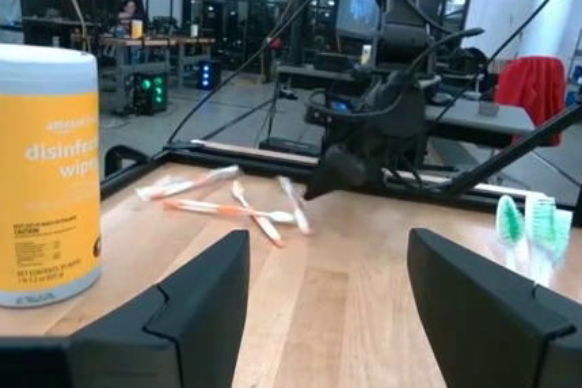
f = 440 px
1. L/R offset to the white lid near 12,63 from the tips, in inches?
8.3 in to the left or so.
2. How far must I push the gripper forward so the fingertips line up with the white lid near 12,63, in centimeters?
Looks like 22.7 cm.
